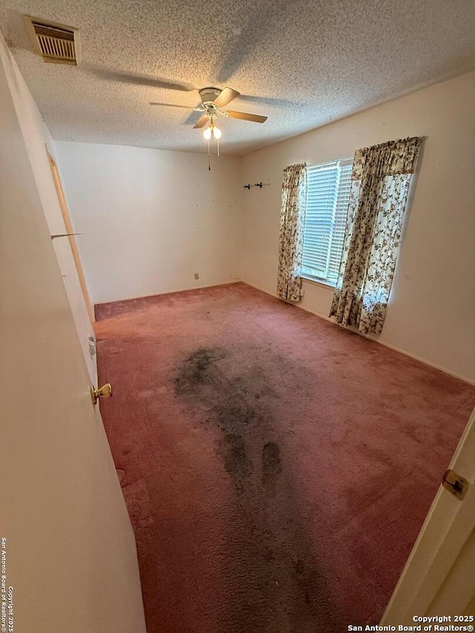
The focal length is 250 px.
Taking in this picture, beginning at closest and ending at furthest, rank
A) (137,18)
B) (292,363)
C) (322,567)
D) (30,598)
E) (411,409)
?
(30,598) → (322,567) → (137,18) → (411,409) → (292,363)

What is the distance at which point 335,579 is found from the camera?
3.47 ft

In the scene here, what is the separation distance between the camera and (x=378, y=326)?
2803mm

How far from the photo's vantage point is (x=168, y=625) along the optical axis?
0.94 meters

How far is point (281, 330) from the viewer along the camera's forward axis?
10.6ft

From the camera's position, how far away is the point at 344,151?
287cm

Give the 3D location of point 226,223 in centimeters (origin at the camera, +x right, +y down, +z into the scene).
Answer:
(-21, -180, 489)

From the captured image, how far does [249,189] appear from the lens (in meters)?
4.57

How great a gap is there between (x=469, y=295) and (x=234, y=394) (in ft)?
6.97

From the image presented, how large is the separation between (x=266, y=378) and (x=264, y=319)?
1.36m

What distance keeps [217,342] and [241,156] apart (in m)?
3.63

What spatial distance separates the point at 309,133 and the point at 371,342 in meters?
2.74

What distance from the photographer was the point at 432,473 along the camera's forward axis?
4.79 feet

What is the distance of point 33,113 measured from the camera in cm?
203

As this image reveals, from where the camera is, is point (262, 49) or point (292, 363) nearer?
point (262, 49)

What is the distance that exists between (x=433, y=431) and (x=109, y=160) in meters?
4.90

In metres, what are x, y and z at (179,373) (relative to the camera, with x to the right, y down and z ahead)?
(-0.56, 0.54, 2.40)

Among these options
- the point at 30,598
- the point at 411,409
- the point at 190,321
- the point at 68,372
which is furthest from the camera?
the point at 190,321

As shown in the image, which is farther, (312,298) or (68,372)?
(312,298)

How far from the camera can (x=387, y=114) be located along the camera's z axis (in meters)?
2.40

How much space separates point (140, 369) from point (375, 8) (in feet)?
9.44

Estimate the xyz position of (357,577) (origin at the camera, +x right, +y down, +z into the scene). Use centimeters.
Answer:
(51, 110, 107)

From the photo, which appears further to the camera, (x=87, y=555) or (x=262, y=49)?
(x=262, y=49)
